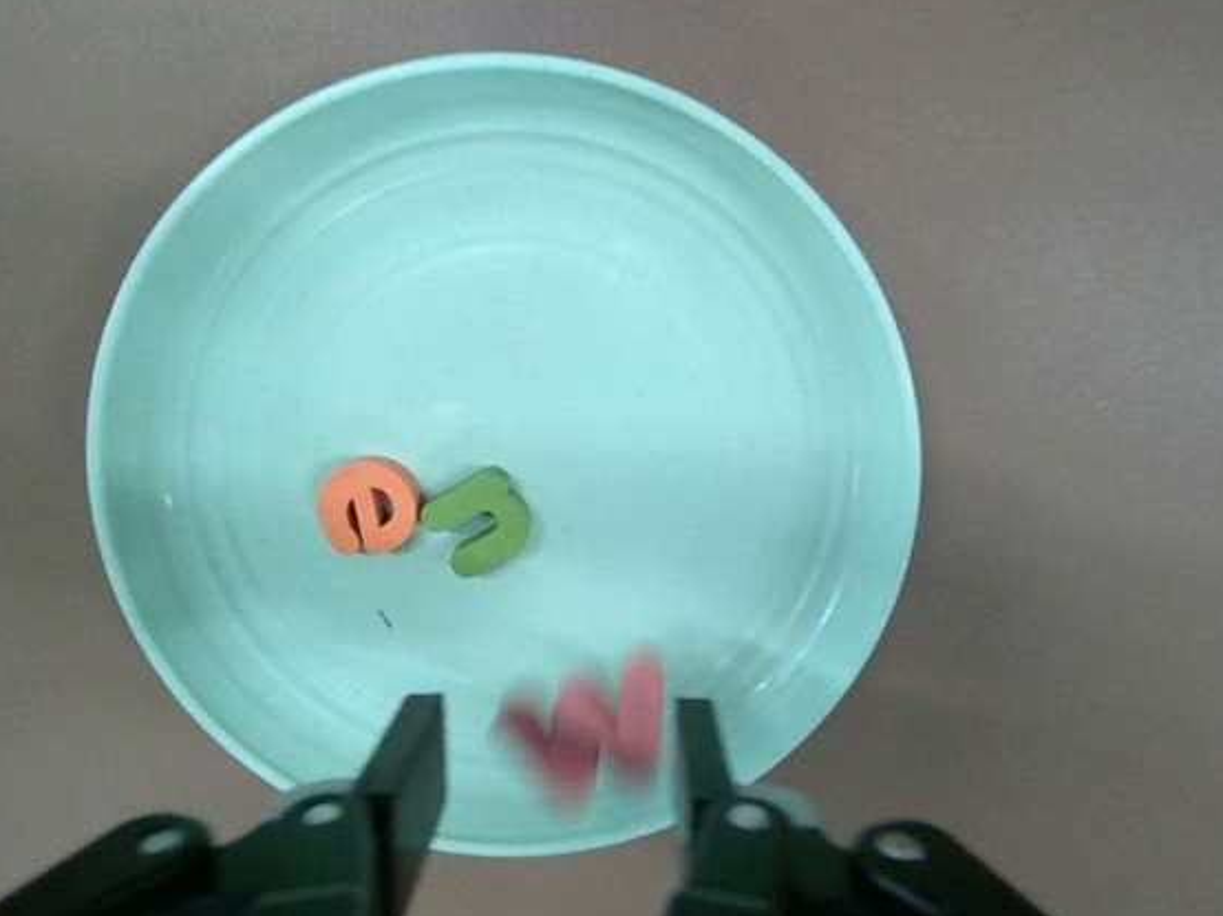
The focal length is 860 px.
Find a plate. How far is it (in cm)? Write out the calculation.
Location: (528, 265)
Edge pixels: (115, 301), (895, 597)
Span in pixels = sqrt((895 - 115)^2 + (597 - 301)^2) = 834 px
Physical span: about 19.7 cm
Distance = focal length * physical span / span in pixels = 860 * 19.7 / 834 = 20.3 cm
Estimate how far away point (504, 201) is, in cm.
20.6
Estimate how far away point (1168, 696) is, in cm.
25.0
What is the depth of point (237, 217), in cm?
19.4
